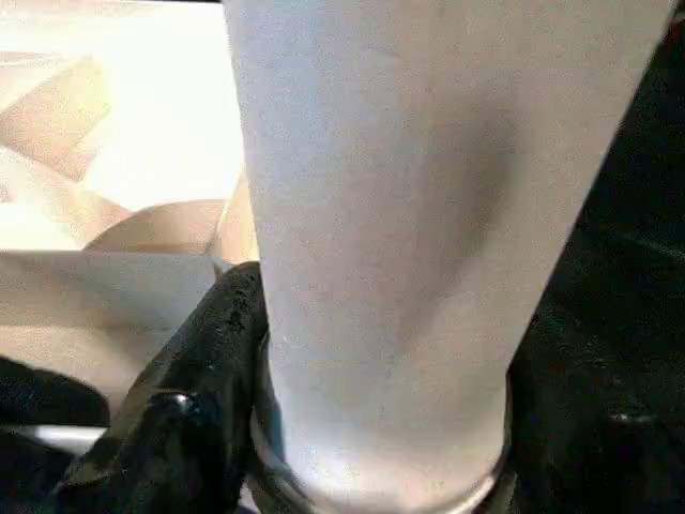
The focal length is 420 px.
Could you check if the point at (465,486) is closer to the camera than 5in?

yes

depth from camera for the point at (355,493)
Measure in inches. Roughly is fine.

around 3in

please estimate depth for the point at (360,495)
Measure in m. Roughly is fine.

around 0.07m

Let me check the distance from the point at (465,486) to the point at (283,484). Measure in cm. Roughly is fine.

around 3cm

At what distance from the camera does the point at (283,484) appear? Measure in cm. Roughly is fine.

around 8cm

